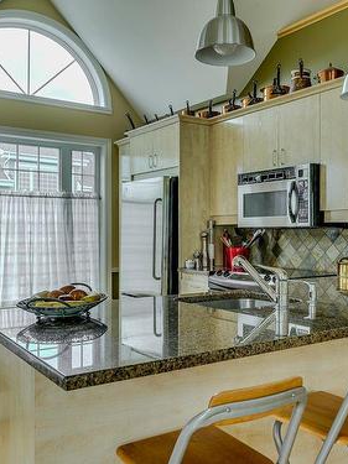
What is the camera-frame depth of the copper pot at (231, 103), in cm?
451.6
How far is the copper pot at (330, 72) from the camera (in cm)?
355.3
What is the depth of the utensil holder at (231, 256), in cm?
453.9
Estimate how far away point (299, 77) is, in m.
3.79
